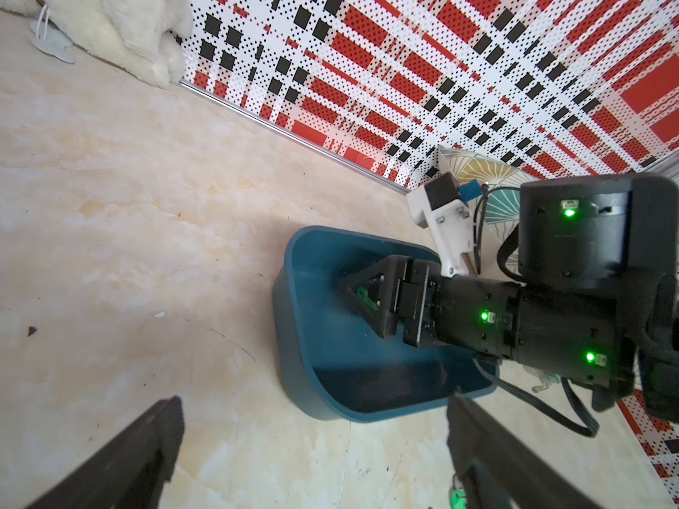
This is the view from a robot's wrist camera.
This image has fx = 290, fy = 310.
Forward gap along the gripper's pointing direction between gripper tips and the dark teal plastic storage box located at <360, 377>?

5.6 inches.

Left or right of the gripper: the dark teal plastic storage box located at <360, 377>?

Right.

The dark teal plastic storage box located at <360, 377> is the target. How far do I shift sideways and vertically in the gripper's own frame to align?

Right 1.9 inches; down 5.9 inches.

